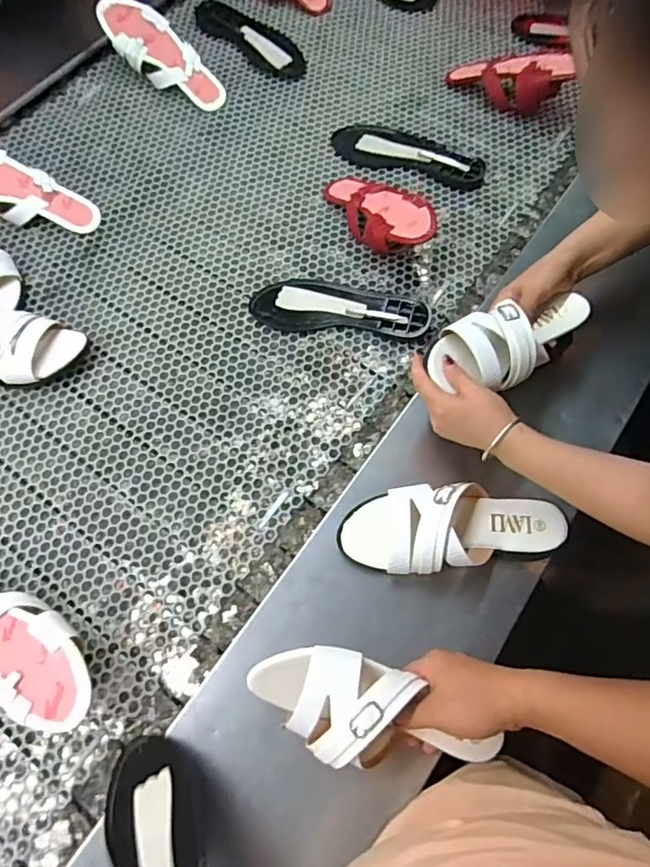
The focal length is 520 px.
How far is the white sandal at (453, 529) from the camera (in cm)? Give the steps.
Edges: (338, 540), (564, 514)
Actual size ≈ 25.3 cm
Apparent size = √((564 − 338)² + (540 − 514)²) = 227 px
Distance = focal length × actual size ÷ apparent size = 520 × 25.3 ÷ 227 = 58.0 cm
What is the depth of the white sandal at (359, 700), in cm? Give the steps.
Edges: (251, 669), (491, 760)
Actual size ≈ 24.0 cm
Apparent size = √((491 − 251)² + (760 − 669)²) = 257 px
Distance = focal length × actual size ÷ apparent size = 520 × 24.0 ÷ 257 = 48.6 cm
